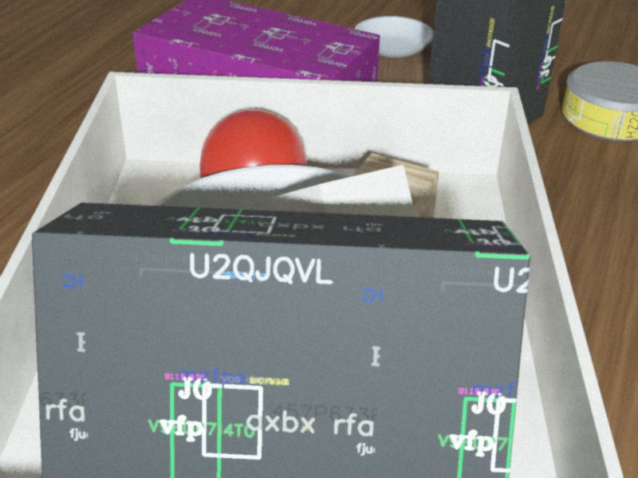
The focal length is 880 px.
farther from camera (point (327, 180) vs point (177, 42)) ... point (177, 42)
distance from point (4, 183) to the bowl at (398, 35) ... 41.4cm
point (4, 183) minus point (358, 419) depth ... 30.7cm
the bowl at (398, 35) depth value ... 87.6cm
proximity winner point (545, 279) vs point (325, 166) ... point (545, 279)
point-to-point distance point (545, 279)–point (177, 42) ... 38.0cm
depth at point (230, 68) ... 71.1cm
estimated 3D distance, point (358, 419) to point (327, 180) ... 22.8cm
